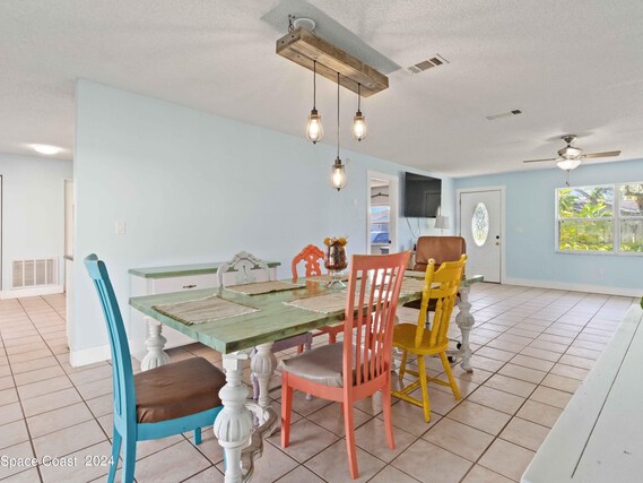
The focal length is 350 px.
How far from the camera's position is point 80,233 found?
283 cm

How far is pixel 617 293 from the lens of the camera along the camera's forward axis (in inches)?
238

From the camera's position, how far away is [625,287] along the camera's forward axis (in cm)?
598

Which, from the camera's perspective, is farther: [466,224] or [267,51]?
[466,224]

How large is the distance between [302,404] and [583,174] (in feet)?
21.9

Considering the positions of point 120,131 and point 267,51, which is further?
point 120,131

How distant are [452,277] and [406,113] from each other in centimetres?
210

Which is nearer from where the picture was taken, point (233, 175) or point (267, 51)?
point (267, 51)

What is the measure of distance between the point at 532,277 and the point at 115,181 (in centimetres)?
721

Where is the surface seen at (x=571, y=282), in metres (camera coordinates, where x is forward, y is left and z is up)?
(6.49, -4.58, -0.75)

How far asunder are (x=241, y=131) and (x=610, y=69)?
10.9 feet

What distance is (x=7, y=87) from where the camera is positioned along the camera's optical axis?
293 centimetres

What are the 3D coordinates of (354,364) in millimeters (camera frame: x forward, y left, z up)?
(1782, -165, -627)

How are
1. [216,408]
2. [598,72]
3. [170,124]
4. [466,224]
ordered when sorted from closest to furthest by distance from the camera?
[216,408]
[598,72]
[170,124]
[466,224]

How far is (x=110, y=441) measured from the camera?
1.86 meters

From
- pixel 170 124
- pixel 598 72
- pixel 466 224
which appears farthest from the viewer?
pixel 466 224

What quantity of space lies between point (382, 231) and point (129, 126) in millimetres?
6023

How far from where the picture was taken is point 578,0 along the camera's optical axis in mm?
1838

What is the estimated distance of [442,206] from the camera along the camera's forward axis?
7.62 m

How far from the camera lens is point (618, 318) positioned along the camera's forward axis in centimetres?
444

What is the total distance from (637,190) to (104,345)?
7.89 m

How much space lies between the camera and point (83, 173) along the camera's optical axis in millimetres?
2838

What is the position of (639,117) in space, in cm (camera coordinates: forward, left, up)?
(366, -327, 128)
